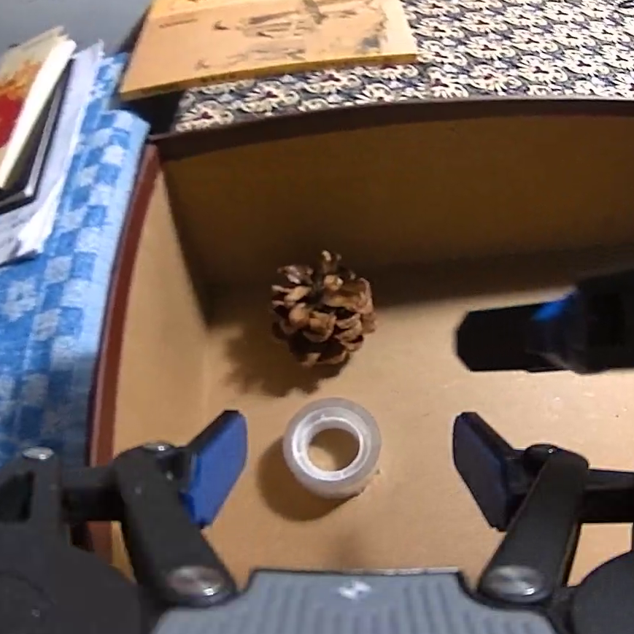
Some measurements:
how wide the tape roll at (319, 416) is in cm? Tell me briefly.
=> Best guess: 4.1 centimetres.
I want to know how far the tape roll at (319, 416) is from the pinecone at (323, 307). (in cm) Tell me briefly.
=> Straight line: 4.8 centimetres.
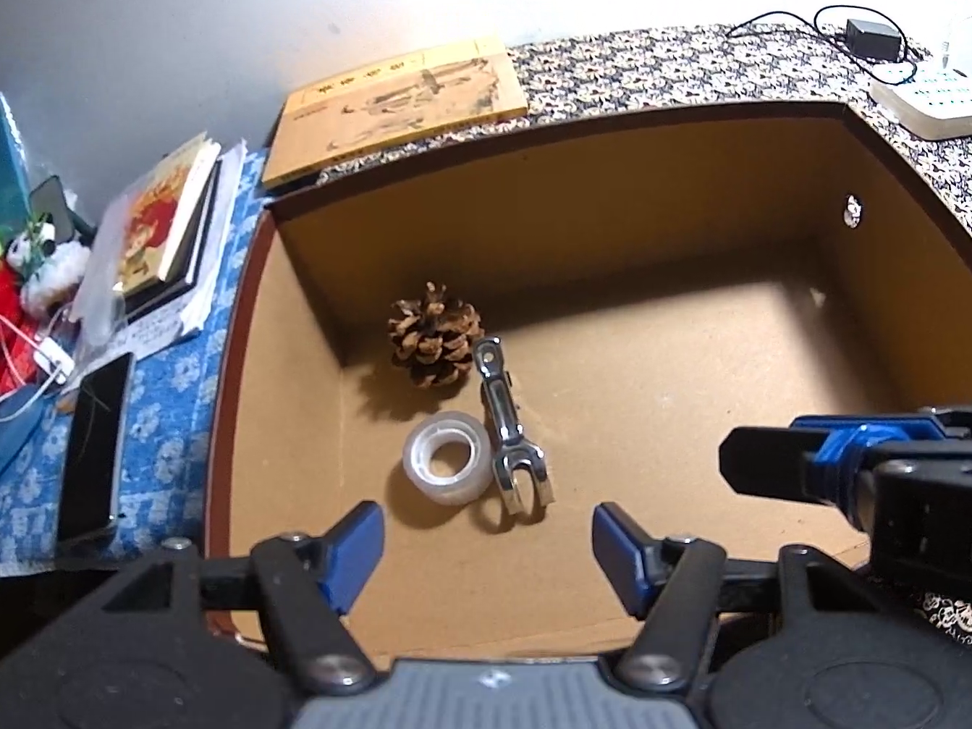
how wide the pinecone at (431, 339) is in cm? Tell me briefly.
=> Best guess: 5.0 centimetres.
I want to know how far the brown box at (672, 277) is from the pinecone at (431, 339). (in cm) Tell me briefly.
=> Straight line: 14.3 centimetres.
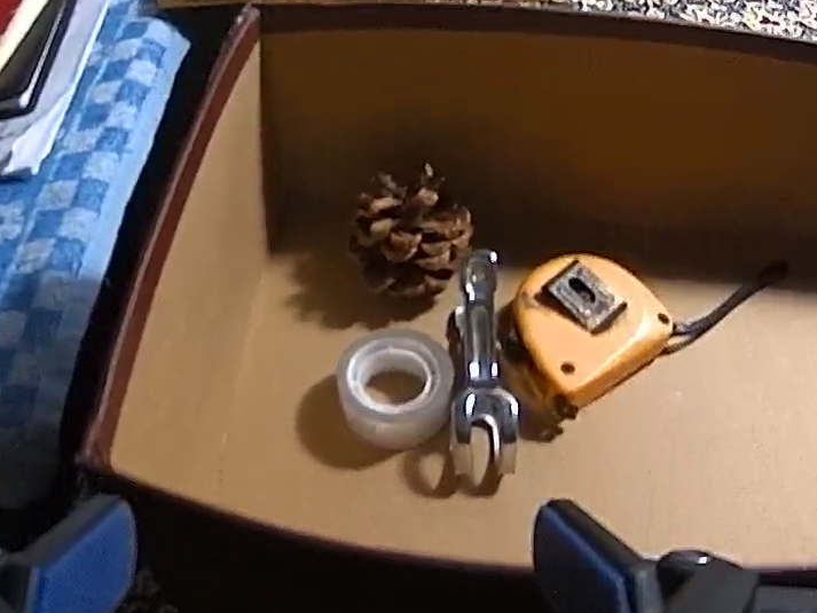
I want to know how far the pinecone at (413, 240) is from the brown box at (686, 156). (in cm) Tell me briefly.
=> Straight line: 12.1 centimetres.
